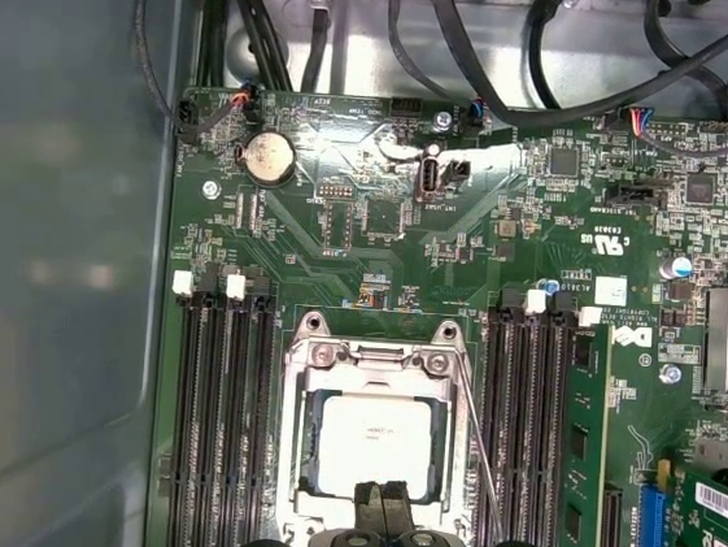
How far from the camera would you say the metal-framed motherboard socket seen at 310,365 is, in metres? That's 0.205 metres.
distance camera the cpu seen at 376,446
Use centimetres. Estimated at 20.0 centimetres.
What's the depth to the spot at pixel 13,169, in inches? 4.7 inches or so.
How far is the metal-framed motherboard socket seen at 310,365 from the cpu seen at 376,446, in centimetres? I'd say 4.1 centimetres.
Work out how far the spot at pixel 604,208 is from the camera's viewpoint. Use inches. The spot at pixel 604,208 sits about 8.6 inches away.
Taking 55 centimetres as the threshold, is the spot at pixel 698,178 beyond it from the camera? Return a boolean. false
